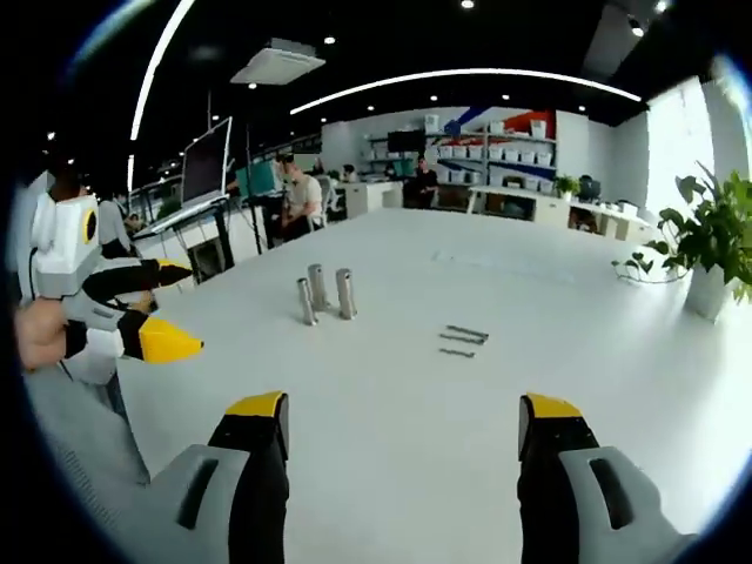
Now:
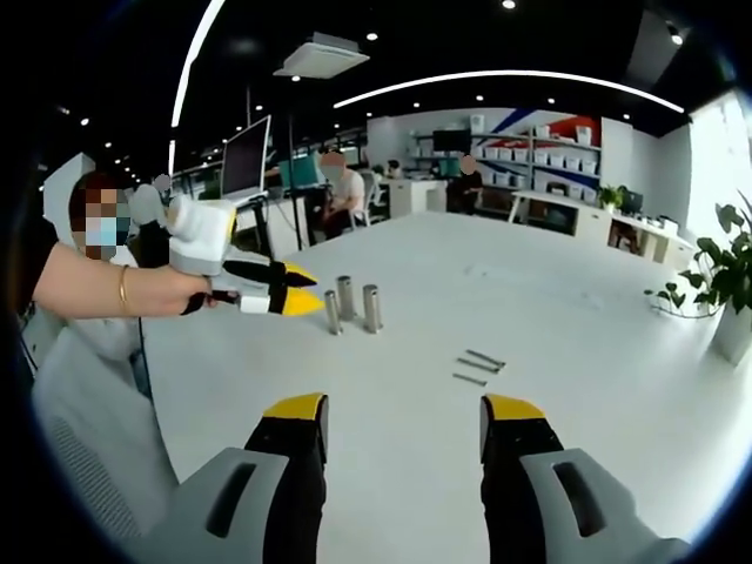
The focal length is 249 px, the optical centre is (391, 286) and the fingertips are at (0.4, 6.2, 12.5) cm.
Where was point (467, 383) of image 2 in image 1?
[453, 356]
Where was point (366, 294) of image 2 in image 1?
[339, 279]
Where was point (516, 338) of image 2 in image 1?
[493, 313]
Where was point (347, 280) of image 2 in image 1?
[318, 268]
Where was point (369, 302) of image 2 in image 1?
[343, 287]
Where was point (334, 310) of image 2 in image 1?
[307, 299]
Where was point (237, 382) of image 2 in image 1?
[207, 378]
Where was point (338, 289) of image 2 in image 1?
[310, 277]
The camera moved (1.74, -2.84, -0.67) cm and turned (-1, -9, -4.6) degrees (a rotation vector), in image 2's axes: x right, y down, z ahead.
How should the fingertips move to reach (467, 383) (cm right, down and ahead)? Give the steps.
Same point in image 1: (453, 356)
Lens distortion: too large to triangulate
Depth by eye ≈ 24.8 cm
Right of the camera ≈ 8.4 cm
Down from the camera ≈ 10.5 cm
From the fingertips = (right, down, depth) - fingertips = (8.4, 10.5, 24.8) - (0.4, 6.2, 12.5) = (8.0, 4.3, 12.3) cm
If I closed now, would that point be between the fingertips? no
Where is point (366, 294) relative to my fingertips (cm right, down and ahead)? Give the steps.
Same point in image 1: (339, 279)
Lens distortion: small
Corrected for the turn = (339, 279) rotated by (1, 9, 4.6) degrees = (380, 272)
Shift in y = 272 - 294 = -22 px
Pixels from centre = 272 - 286 = -14 px
Depth = (focal length · move down - pixels from centre · move ahead) / shift = (249 · (-2.84) - (-14) · (-0.67)) / (-22) = (-707.16 - 9.38) / (-22) = -716.54 / (-22) = 32.6 cm
Right of the camera = (x - centre x) · depth / focal length = (366 - 391) · 32.6 / 249 = -3.3 cm
Down from the camera = (y - centre y) · depth / focal length = (294 - 286) · 32.6 / 249 = 1.0 cm
From the fingertips = (right, down, depth) - fingertips = (-3.3, 1.0, 32.6) - (0.4, 6.2, 12.5) = (-3.7, -5.2, 20.1) cm
If I closed now, would that point be between the fingertips? no
